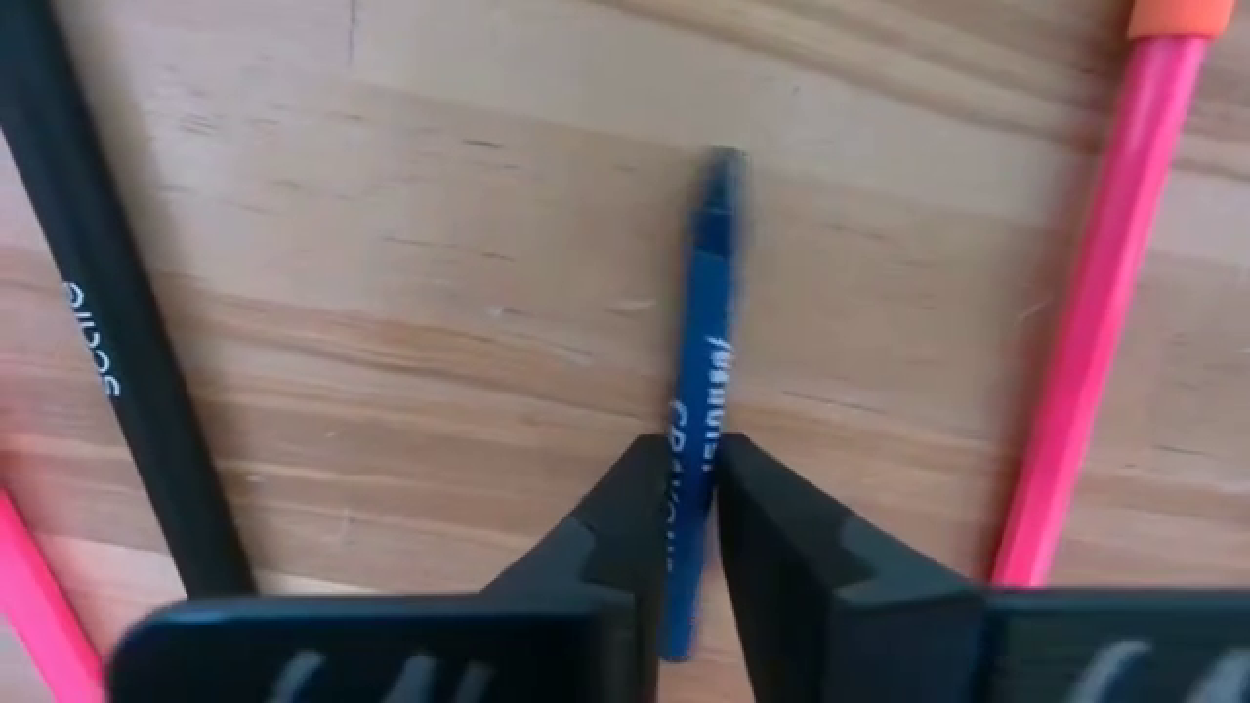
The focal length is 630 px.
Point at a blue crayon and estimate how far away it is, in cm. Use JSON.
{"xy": [696, 372], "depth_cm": 9.6}
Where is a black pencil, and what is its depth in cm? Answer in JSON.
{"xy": [120, 334], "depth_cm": 9.3}
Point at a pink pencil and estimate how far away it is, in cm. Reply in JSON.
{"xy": [1098, 311], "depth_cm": 9.5}
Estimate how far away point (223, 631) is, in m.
0.035
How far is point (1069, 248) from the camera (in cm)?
9.5
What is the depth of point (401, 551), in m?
0.111
